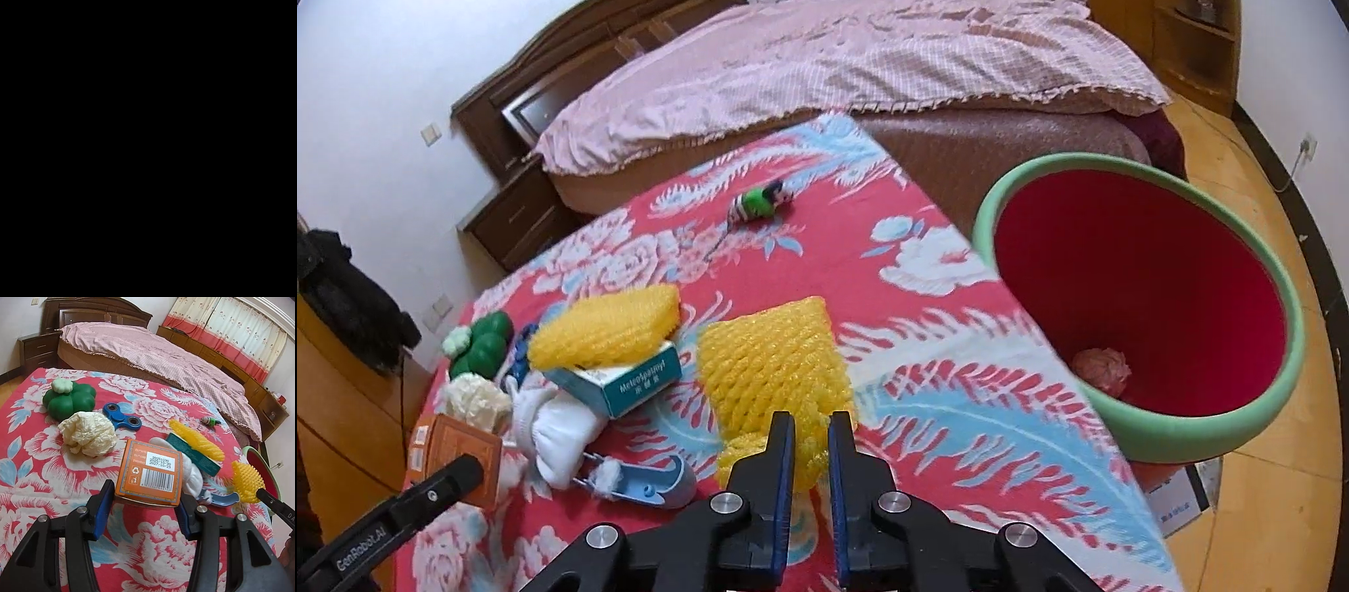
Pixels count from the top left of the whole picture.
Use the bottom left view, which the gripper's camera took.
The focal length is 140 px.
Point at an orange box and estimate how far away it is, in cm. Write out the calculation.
Pixel: (149, 469)
Opposite edges: (120, 466), (182, 482)
Apparent size = √((182 - 120)² + (482 - 466)²) = 64 px
Real size ≈ 4.4 cm
Distance = focal length · real size / apparent size = 140 · 4.4 / 64 = 9.6 cm
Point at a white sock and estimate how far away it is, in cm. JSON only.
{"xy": [193, 476], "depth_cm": 15.5}
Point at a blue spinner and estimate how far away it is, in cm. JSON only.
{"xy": [121, 416], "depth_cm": 21.5}
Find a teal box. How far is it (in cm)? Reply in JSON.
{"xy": [193, 453], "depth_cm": 17.7}
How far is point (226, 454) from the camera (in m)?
0.266
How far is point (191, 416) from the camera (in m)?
0.309
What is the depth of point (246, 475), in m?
0.182
